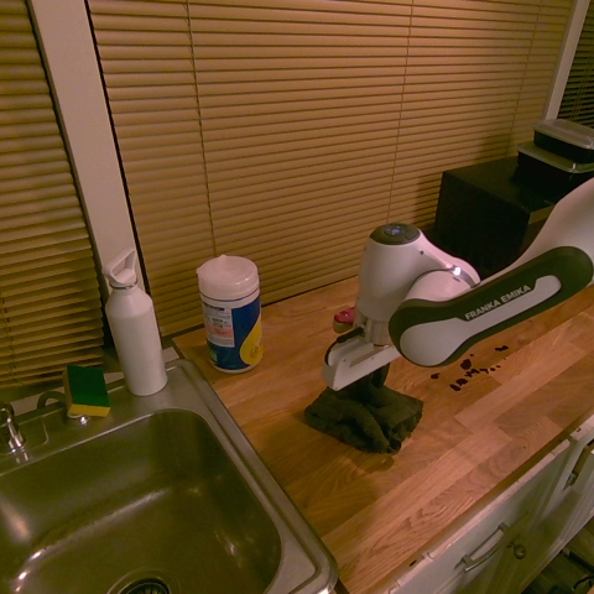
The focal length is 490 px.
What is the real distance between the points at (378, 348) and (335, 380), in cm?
8.6
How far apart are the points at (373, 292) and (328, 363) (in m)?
0.14
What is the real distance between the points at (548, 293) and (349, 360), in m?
0.32
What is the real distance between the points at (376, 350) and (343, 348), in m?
0.07
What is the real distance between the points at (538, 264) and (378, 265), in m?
0.22
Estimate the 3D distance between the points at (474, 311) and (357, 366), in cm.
26.0
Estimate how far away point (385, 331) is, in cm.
74.4
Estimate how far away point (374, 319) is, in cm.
73.6
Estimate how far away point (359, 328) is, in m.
0.76
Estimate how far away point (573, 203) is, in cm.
55.8
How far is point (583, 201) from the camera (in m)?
0.55
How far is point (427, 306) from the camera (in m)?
0.61
